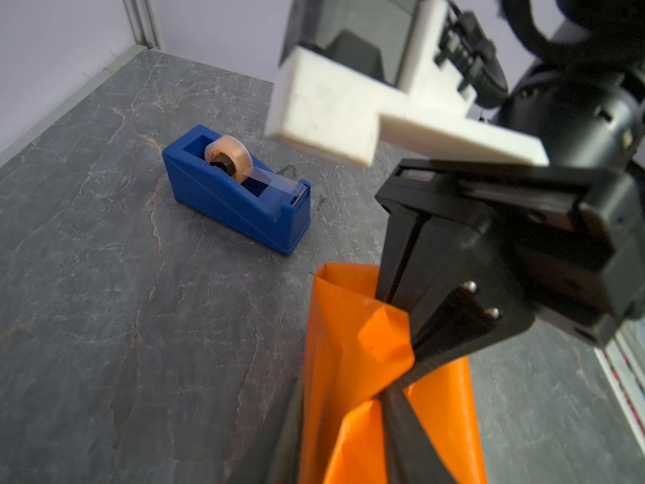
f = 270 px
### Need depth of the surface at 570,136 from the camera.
9.7 centimetres.

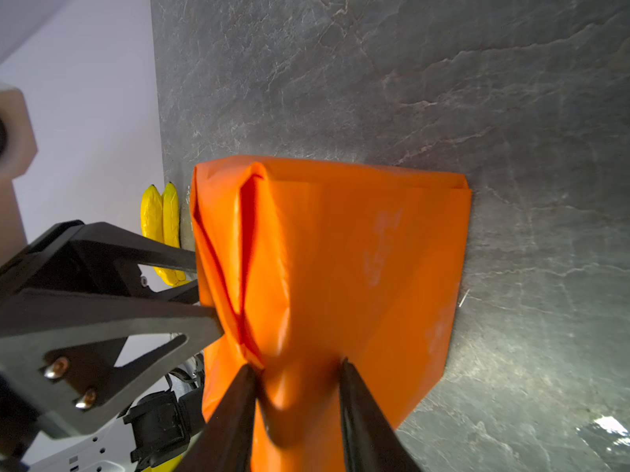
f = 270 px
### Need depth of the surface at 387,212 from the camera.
10.2 centimetres.

